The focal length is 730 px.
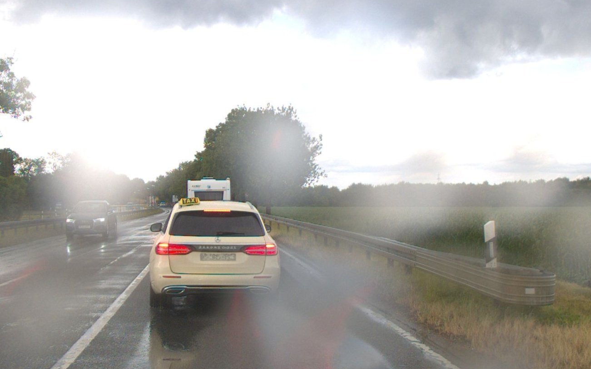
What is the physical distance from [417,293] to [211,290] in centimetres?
344

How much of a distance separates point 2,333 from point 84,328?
93 centimetres

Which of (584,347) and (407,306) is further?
(407,306)

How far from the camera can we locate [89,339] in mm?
8238

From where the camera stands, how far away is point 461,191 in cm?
919

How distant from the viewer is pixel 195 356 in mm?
9192

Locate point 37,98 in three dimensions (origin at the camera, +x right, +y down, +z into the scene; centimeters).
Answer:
(-1405, -446, 3922)

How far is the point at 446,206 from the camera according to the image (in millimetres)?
42113

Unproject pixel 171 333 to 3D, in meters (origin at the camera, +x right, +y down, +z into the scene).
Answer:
(-1.55, 1.78, 9.09)

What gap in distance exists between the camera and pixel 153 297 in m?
11.3

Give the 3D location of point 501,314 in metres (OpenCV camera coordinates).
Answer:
(2.44, 1.48, 8.87)

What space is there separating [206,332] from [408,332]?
2.33 meters

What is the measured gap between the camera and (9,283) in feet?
44.2

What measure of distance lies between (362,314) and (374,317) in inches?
18.7

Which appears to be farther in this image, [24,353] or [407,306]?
[407,306]

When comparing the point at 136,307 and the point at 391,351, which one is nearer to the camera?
the point at 391,351

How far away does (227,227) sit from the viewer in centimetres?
951

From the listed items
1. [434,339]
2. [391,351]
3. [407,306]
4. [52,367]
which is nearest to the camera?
[52,367]

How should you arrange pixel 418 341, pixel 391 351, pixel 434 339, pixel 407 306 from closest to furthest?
pixel 391 351 → pixel 418 341 → pixel 434 339 → pixel 407 306

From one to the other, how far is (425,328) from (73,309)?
476cm

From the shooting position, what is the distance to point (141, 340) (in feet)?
29.3

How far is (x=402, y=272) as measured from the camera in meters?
13.6

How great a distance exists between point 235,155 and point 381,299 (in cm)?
6346
